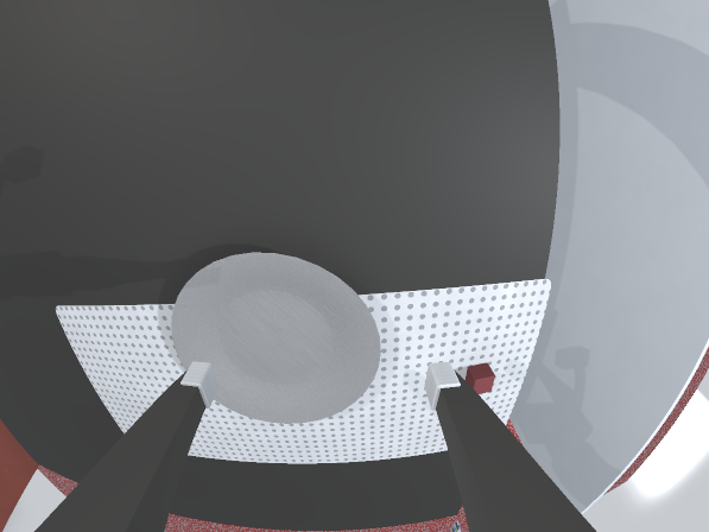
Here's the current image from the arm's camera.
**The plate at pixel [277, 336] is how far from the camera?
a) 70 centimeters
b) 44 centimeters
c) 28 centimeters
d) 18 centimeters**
c

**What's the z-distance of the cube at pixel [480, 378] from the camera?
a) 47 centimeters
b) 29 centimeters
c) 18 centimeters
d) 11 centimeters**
b

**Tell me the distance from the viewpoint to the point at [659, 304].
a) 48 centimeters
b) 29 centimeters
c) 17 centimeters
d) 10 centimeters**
b

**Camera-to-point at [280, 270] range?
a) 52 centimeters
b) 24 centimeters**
b

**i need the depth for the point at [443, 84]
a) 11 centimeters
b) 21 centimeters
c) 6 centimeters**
b

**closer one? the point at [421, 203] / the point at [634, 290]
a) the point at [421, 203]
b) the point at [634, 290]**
a

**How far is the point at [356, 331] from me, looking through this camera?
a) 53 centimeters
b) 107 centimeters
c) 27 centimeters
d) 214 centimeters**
c

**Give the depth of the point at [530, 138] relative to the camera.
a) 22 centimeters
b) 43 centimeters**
a

